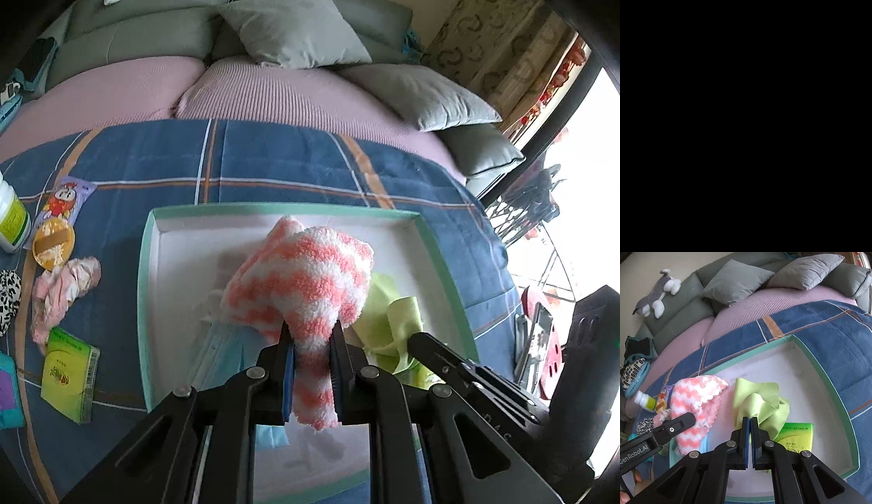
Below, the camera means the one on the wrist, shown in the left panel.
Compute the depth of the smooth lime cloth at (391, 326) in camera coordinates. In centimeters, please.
Somewhere near 16.5 cm.
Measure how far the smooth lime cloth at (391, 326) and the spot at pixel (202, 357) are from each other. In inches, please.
I'd say 5.3 in.
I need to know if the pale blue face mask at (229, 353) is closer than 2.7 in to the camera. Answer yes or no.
no
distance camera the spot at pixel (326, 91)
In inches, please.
About 17.7 in.
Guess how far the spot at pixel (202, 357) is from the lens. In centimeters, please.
Looks like 13.8 cm.
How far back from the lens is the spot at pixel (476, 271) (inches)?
I'd say 11.4 in.
